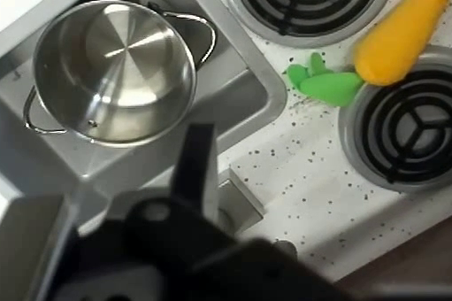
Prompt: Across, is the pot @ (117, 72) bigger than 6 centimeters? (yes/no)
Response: yes

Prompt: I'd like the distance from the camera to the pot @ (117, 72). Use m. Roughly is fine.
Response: 0.53 meters

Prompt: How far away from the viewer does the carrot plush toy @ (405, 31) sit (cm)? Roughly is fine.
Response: 48 centimeters

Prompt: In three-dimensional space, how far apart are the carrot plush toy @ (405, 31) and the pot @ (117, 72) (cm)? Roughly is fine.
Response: 24 centimeters

